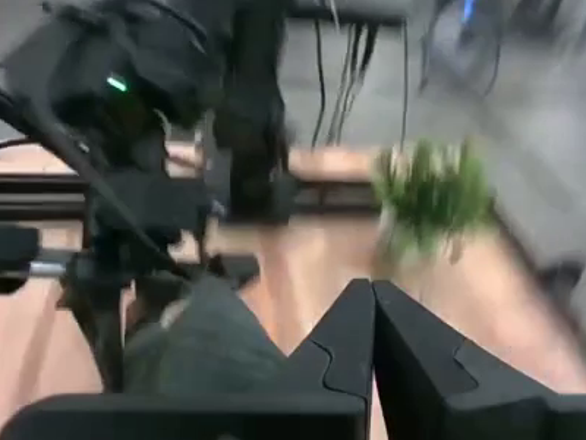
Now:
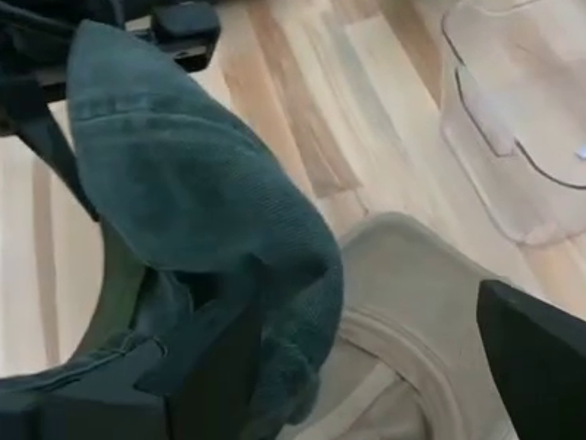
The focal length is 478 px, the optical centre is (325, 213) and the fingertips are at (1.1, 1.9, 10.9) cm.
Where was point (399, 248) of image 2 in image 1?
out of view
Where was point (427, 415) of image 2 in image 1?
out of view
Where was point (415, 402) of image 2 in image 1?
out of view
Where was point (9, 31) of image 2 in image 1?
[122, 245]
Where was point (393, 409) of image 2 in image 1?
out of view
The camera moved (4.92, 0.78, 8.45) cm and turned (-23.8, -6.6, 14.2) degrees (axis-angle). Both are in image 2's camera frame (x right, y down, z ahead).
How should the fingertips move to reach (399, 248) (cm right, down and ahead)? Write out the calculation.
Match in image 1: out of view, so can't triangulate
Depth by eye ≈ 37.1 cm
Right of the camera = (x - centre x) · depth / focal length = (399 - 325) · 37.1 / 478 = 5.7 cm
Down from the camera = (y - centre y) · depth / focal length = (248 - 213) · 37.1 / 478 = 2.7 cm
From the fingertips = (right, down, depth) - fingertips = (5.7, 2.7, 37.1) - (1.1, 1.9, 10.9) = (4.6, 0.8, 26.2) cm
If I closed now, would that point be between the fingertips? no
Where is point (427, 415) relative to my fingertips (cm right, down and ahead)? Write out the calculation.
Match in image 1: out of view, so can't triangulate
Depth by eye ≈ 31.6 cm
Right of the camera ≈ 6.8 cm
Down from the camera ≈ 13.5 cm
From the fingertips = (right, down, depth) - fingertips = (6.8, 13.5, 31.6) - (1.1, 1.9, 10.9) = (5.7, 11.6, 20.7) cm
If I closed now, would that point be between the fingertips? no
